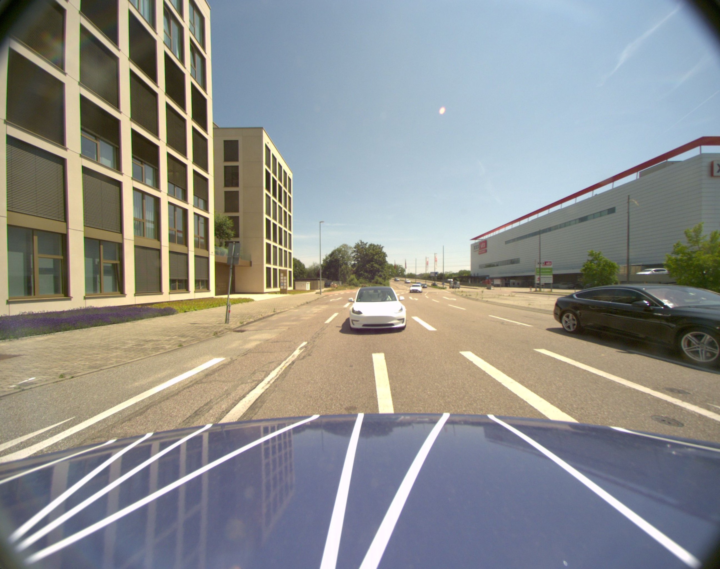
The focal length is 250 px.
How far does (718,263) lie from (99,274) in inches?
1940

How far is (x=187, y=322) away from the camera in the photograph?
38.5ft

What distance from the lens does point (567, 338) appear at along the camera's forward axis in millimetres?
7169

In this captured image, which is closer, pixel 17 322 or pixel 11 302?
pixel 17 322

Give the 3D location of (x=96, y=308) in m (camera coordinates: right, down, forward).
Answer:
(-13.77, 1.10, 13.13)

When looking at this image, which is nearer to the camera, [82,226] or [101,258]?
[82,226]

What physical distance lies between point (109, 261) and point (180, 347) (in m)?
11.7

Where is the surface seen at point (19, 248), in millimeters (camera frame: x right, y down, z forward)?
(-14429, -1636, 10652)

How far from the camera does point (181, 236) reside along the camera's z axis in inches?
920

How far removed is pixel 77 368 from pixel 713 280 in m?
45.0

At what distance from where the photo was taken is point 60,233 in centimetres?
1164

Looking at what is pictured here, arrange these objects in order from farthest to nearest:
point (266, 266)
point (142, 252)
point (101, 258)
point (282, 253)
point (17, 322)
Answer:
point (282, 253) > point (266, 266) > point (142, 252) > point (101, 258) > point (17, 322)

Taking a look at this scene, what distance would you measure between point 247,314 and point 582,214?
102194mm

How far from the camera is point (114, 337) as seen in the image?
845 cm

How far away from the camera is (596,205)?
243 feet

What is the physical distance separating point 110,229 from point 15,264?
4184mm

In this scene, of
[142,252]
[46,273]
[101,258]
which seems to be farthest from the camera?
[142,252]

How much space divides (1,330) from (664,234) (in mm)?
93613

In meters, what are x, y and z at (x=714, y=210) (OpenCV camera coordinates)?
(70.39, -15.39, 50.42)

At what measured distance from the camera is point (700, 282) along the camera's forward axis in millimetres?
24933

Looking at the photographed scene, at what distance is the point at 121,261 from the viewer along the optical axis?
48.1 ft

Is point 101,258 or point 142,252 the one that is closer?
point 101,258

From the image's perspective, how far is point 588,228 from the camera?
76.8m
